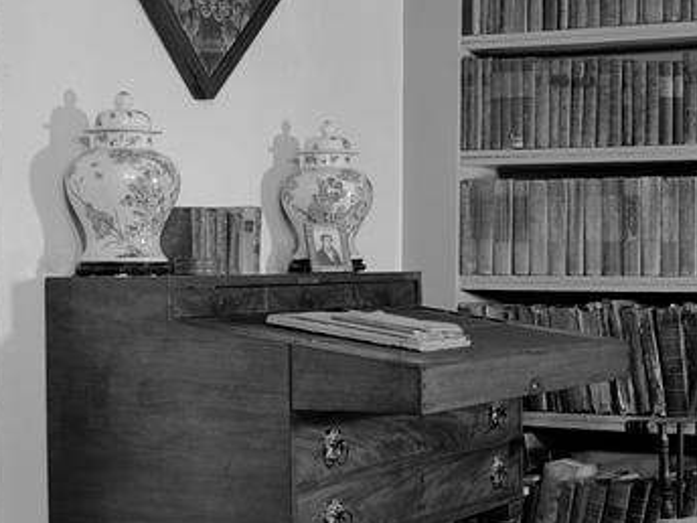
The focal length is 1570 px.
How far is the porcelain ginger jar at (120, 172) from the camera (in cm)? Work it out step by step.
Edges: (120, 92), (124, 272)
Real size ≈ 36.3 cm
Apparent size = √((124 − 120)² + (272 − 92)²) = 180 px
Depth = focal length × real size / apparent size = 1570 × 36.3 / 180 = 316.6 cm
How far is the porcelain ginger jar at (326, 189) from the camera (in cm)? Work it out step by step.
Edges: (326, 124), (326, 270)
Real size ≈ 36.6 cm
Apparent size = 270 − 124 = 146 px
Depth = focal length × real size / apparent size = 1570 × 36.6 / 146 = 393.6 cm
